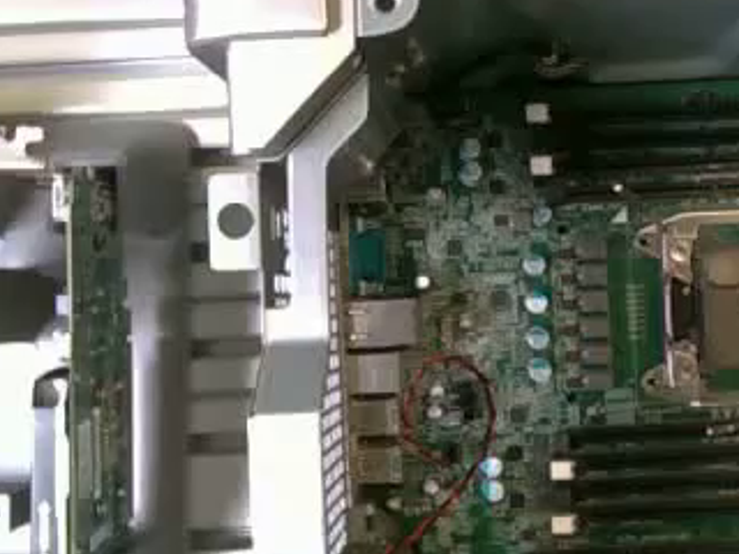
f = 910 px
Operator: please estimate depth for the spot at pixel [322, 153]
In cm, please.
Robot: 23.2
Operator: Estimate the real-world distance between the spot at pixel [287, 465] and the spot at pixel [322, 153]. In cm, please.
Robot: 7.7
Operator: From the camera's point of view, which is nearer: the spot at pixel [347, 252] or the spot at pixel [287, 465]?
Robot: spot at pixel [287, 465]
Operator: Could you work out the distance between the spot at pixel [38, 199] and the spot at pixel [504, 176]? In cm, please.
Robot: 19.5
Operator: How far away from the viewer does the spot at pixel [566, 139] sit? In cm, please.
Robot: 35.3
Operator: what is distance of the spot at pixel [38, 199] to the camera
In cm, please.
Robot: 40.0
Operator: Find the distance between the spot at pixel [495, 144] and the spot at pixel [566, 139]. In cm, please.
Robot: 2.9
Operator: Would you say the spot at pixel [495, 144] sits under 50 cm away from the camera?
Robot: yes
